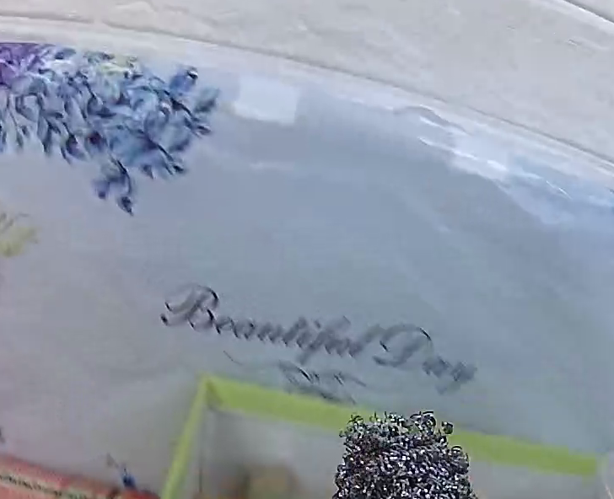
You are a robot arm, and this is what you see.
[request] Check if the spot at pixel [465, 13] is closer to camera than the spot at pixel [21, 401]. True or false?
[reply] true
[request] how far away is the spot at pixel [305, 152] from the camera in this shot
[reply] 29.9 cm
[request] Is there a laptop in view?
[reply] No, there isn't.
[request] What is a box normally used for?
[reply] It is normally used for holding or storing things.
[request] In this picture, how far from the camera is the open light-green box near [218, 405]?
[reply] 34.1 cm
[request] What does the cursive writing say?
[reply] It says "Beautiful Day".
[request] What's the z-distance of the spot at pixel [154, 244] from the camera?
[reply] 31.5 cm
